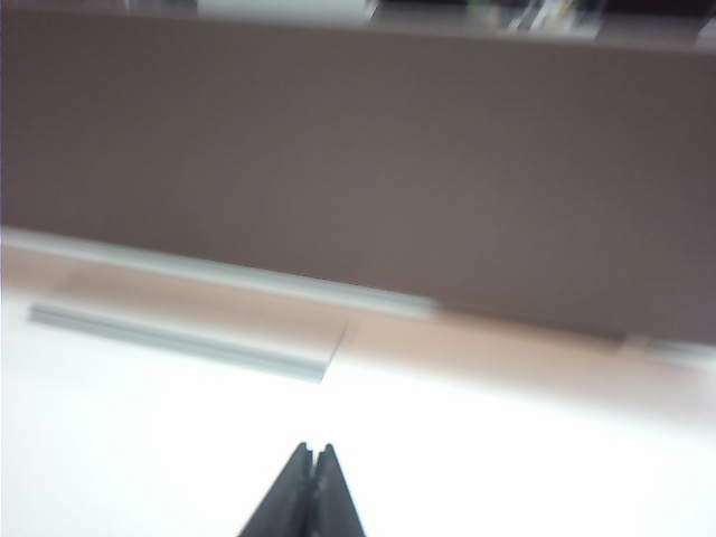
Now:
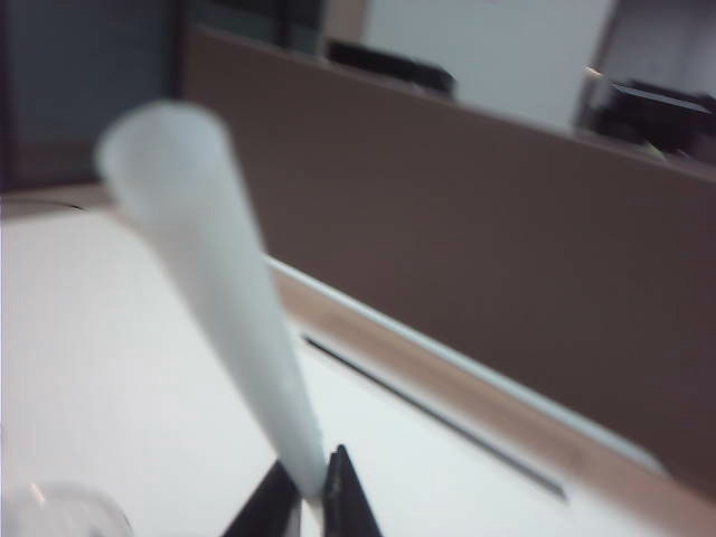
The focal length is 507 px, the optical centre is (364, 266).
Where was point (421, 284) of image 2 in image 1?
[143, 208]
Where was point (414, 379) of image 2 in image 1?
[170, 313]
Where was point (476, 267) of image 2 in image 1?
[182, 172]
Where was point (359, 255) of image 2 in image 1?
[67, 196]
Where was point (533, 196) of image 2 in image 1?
[192, 70]
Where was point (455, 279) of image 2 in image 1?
[171, 190]
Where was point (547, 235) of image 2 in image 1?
[228, 112]
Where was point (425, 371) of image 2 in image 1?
[185, 299]
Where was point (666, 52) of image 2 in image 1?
out of view
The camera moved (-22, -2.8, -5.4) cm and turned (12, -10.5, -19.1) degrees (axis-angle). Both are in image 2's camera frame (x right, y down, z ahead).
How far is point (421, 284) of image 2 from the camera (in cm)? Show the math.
In image 1: (143, 208)
Lens distortion: small
Without the rotation = (143, 208) rotated by (-12, 10.5, 19.1) degrees = (259, 264)
Parallax in x = 259 − 421 = -162 px
Pixels from centre = 259 − 364 = -105 px
Depth = (focal length × move right − pixels from centre × move ahead) ÷ parallax = (507 × (-22) − (-105) × (-5.4)) ÷ (-162) = (-11154 − 567) ÷ (-162) = -11721 ÷ (-162) = 72.4 cm
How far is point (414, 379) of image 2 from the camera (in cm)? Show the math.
In image 1: (170, 313)
Lens distortion: small
Without the rotation = (170, 313) rotated by (-12, 10.5, 19.1) degrees = (244, 366)
Parallax in x = 244 − 414 = -170 px
Pixels from centre = 244 − 364 = -120 px
Depth = (focal length × move right − pixels from centre × move ahead) ÷ parallax = (507 × (-22) − (-120) × (-5.4)) ÷ (-170) = (-11154 − 648) ÷ (-170) = -11802 ÷ (-170) = 69.4 cm
